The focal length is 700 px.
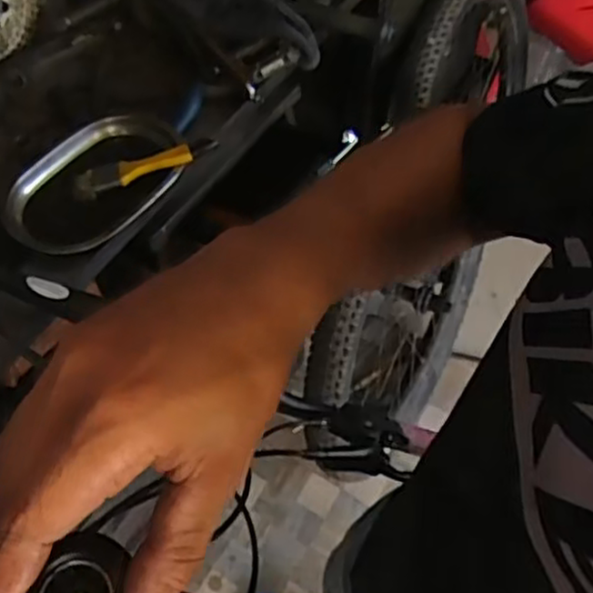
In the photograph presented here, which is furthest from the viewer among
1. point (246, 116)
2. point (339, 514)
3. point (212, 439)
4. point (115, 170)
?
point (339, 514)

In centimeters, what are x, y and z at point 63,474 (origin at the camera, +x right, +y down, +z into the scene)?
(-7.4, 5.6, 22.0)

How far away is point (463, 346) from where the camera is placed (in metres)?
1.621

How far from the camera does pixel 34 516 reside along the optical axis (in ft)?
0.719

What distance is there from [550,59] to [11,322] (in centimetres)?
172.9

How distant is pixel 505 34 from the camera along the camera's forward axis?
1.639 meters

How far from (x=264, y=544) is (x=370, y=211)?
1144mm

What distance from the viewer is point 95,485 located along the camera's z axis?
224 mm

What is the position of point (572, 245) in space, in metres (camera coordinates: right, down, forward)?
(0.109, -0.022, 0.295)

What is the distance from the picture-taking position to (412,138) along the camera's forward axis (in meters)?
0.400

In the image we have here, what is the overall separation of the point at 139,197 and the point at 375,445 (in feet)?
1.197

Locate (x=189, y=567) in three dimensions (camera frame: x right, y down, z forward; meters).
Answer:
(-0.038, 0.093, 0.253)

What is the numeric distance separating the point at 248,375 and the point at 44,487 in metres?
0.077

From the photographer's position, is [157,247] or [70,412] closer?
[70,412]

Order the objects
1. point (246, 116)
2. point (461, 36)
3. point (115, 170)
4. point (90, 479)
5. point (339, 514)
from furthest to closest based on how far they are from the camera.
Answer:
point (461, 36) > point (339, 514) > point (246, 116) > point (115, 170) > point (90, 479)

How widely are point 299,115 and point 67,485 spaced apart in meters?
1.214

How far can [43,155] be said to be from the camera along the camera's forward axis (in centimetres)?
77.8

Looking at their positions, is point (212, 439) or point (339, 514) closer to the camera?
point (212, 439)

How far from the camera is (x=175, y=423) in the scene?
0.231 metres

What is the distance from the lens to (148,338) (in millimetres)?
238

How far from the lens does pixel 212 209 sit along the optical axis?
3.318 ft

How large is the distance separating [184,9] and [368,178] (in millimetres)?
612

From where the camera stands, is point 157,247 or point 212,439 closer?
point 212,439
